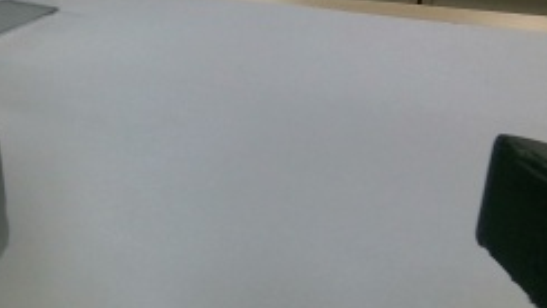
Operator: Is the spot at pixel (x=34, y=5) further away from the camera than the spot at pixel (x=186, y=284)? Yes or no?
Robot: Yes.
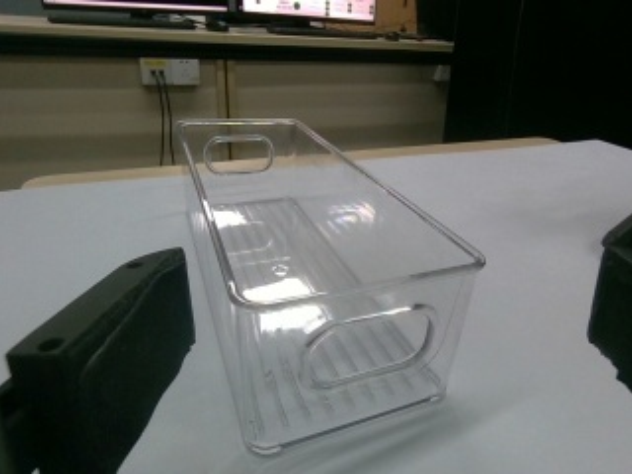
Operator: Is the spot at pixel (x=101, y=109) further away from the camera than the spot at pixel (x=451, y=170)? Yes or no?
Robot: Yes.
